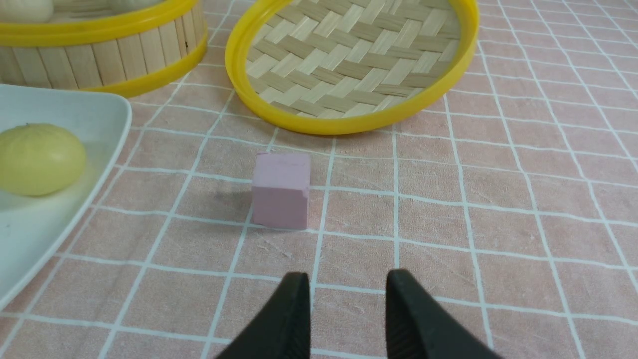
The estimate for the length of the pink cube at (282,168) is 4.7 cm.
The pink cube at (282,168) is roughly 3.3 cm across.
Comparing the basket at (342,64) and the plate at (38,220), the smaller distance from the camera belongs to the plate.
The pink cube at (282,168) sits 27.9 cm from the camera.
